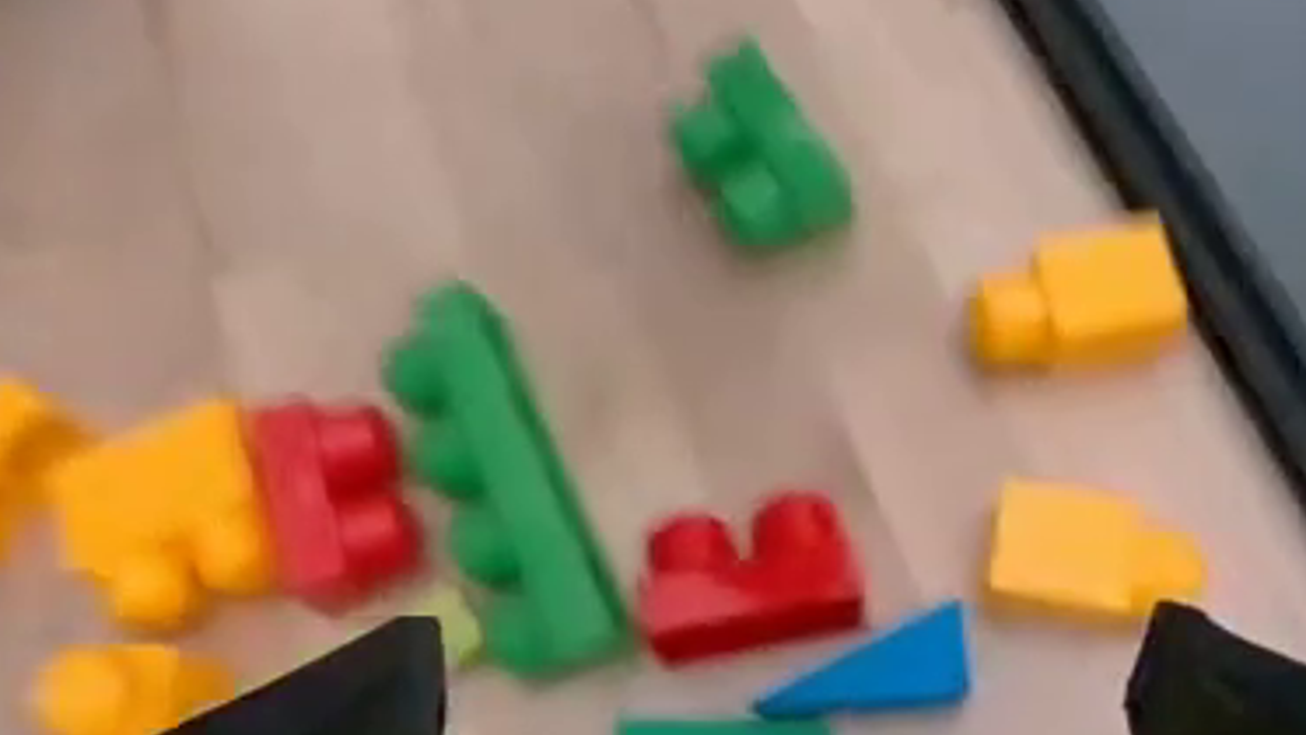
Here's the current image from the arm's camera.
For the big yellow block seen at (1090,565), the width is 4 cm.
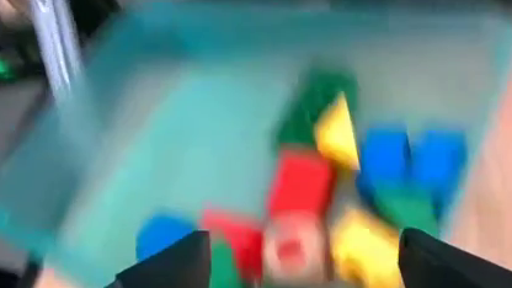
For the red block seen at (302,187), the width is 3 cm.
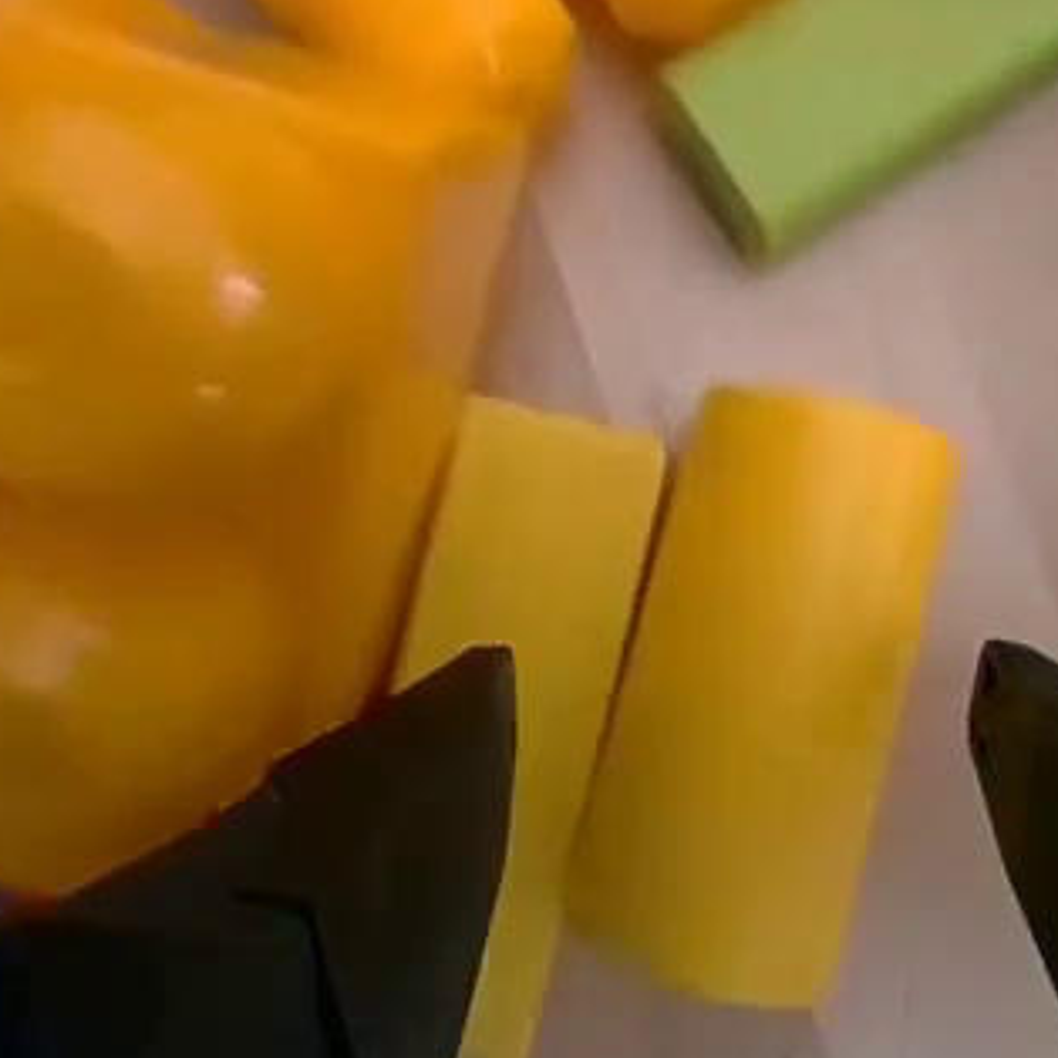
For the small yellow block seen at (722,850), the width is 3 cm.
